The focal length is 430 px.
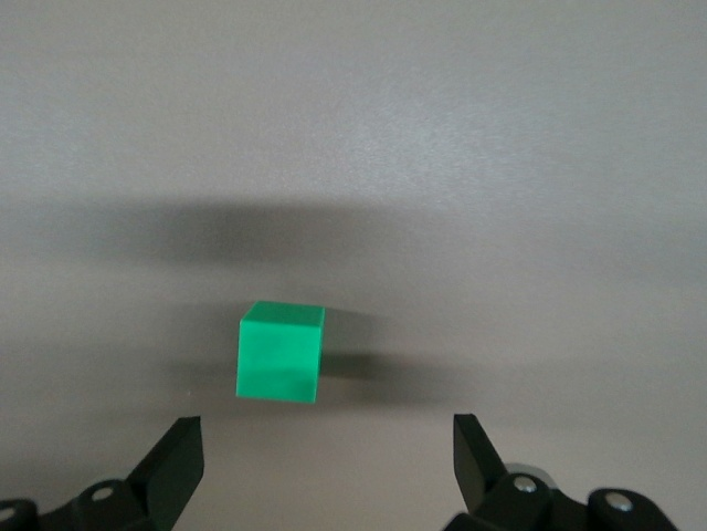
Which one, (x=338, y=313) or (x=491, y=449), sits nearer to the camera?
(x=491, y=449)

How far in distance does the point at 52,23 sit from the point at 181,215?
101 millimetres

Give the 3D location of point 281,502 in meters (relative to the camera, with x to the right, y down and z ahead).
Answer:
(-0.042, 0.131, 0.237)

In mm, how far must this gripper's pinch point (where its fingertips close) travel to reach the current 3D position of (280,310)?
62

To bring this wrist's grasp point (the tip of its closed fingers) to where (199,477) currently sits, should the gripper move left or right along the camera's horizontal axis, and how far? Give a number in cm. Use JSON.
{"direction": "left", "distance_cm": 4.3}

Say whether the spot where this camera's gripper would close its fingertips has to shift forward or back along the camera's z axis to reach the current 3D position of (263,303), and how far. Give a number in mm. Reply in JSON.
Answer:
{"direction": "forward", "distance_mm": 48}

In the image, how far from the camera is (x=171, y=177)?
0.205 metres

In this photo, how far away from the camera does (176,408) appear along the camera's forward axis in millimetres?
226

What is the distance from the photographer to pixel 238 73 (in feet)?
0.647

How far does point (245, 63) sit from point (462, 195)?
119mm

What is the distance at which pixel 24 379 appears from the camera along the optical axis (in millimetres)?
222

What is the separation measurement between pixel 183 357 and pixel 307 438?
0.257 feet

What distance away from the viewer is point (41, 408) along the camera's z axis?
22.5cm

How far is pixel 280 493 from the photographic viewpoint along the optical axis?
0.236 m

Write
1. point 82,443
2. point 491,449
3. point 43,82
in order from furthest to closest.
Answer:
point 82,443 > point 43,82 > point 491,449

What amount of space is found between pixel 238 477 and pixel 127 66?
215 mm

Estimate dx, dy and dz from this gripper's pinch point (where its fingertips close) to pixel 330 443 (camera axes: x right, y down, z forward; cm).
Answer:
(-0.3, 3.5, 6.7)

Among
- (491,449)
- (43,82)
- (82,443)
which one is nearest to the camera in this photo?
(491,449)

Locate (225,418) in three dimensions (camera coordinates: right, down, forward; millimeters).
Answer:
(-70, 81, 228)

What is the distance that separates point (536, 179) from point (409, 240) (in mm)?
69

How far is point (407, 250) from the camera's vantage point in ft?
0.700

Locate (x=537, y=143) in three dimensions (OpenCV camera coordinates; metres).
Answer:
(0.087, -0.060, 0.205)

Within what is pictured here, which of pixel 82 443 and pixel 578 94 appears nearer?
pixel 578 94

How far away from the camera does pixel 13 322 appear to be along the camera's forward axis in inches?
8.51

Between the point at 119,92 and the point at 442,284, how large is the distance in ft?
0.589

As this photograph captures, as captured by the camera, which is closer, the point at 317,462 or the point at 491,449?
the point at 491,449

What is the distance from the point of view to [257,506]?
237 millimetres
